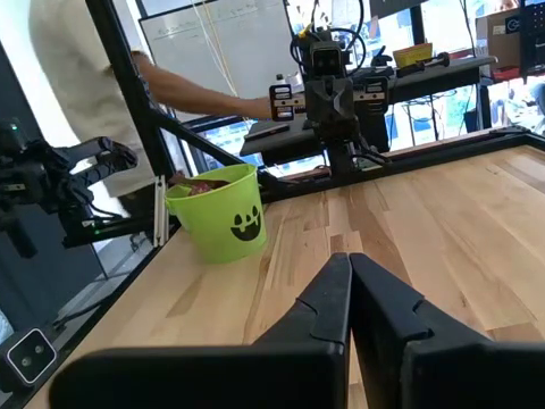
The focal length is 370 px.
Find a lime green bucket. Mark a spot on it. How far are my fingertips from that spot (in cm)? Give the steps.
Where the fingertips would meet: pixel (355, 268), depth ≈ 10.9 cm
Lime green bucket: pixel (219, 215), depth ≈ 52.2 cm
Forward = object depth - fingertip depth = 52.2 - 10.9 = 41.3 cm
Right of the fingertips ≈ -15.2 cm
Down from the fingertips ≈ -0.5 cm
Total distance = √(forward² + right² + down²) = √(41.3² + (-15.2)² + (-0.5)²) = 44.0 cm
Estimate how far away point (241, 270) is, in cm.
52.1
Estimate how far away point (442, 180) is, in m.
0.662
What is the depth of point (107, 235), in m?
0.810
